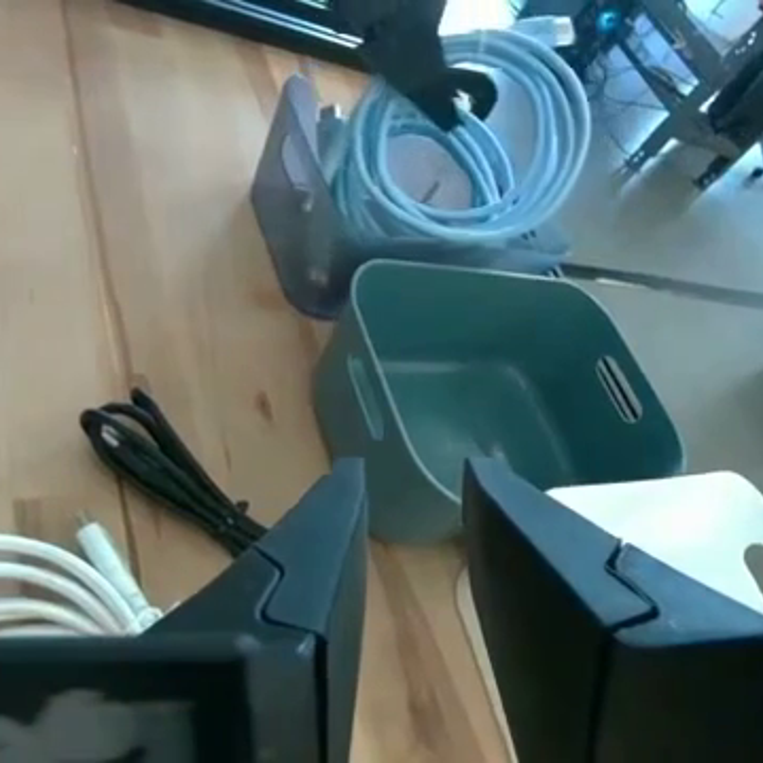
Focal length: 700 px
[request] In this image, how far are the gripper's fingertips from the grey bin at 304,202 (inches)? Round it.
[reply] 13 in
